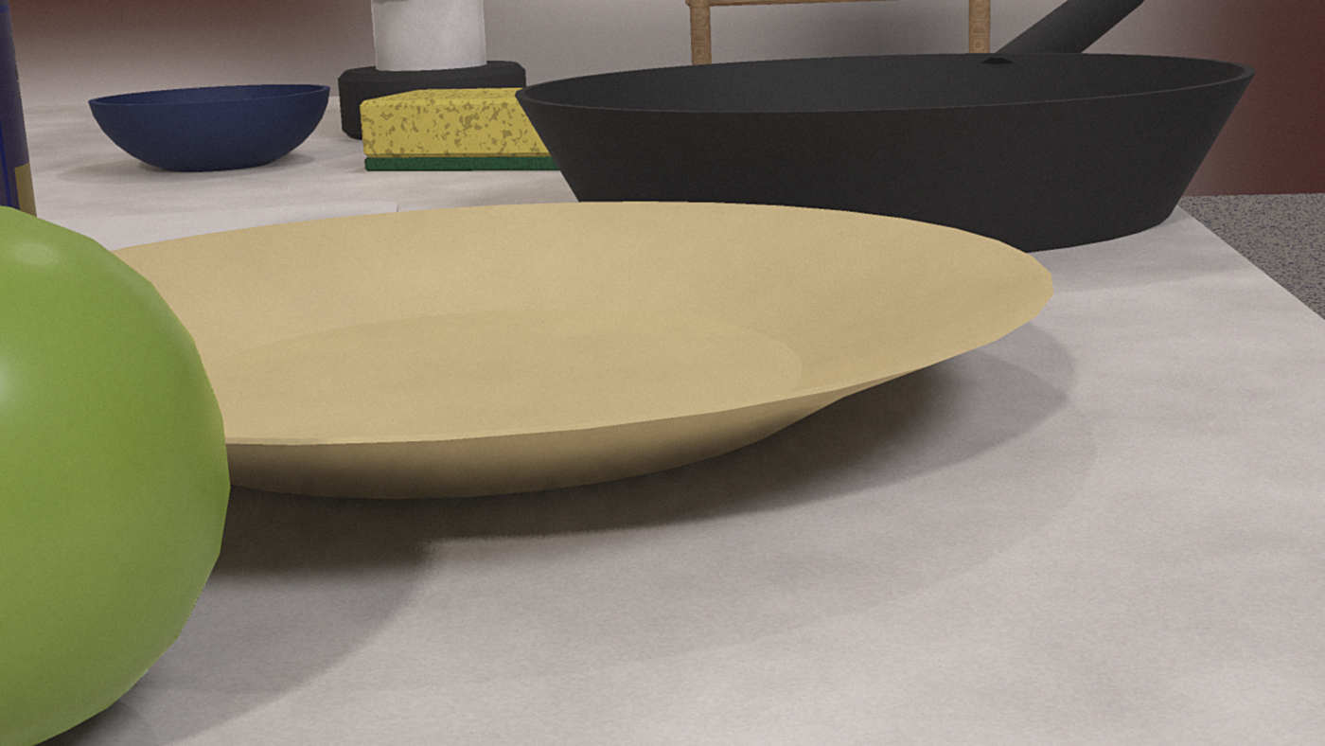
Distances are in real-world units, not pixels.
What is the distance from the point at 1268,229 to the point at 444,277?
13.714 ft

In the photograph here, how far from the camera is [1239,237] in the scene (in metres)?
4.164

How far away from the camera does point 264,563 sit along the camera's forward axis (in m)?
0.250

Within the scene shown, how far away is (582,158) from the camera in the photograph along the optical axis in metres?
0.503

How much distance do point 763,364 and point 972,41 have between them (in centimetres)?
193.8

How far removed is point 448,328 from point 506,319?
0.048 feet

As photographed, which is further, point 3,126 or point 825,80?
point 825,80

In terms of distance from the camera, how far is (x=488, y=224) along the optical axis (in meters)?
0.432

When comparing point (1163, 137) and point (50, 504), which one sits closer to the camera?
point (50, 504)

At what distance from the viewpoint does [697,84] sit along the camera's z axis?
649 mm

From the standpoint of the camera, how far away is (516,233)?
428mm

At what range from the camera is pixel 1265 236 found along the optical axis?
4.162m

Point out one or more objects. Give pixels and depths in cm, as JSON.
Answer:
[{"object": "pan", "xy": [909, 153], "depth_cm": 44.6}, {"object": "sponge", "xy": [451, 133], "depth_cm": 71.8}]

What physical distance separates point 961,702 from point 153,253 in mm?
264

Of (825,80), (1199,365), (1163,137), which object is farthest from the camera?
(825,80)

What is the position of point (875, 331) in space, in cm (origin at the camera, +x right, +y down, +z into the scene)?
(4.3, -0.8, 33.6)

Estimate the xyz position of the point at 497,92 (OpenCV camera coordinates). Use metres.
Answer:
(-0.074, -0.126, 0.747)

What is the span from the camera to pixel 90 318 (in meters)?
0.174
